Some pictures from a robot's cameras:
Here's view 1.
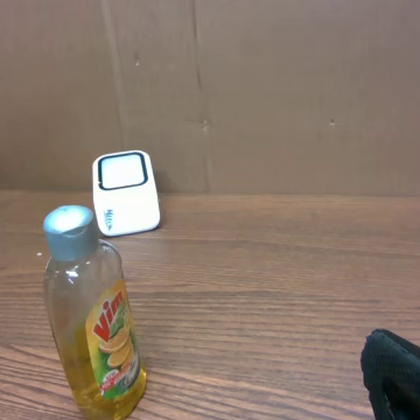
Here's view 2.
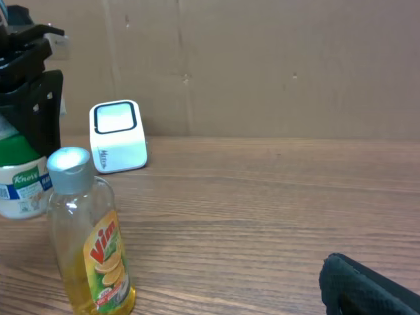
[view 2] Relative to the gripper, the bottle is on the left.
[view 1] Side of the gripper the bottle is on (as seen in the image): left
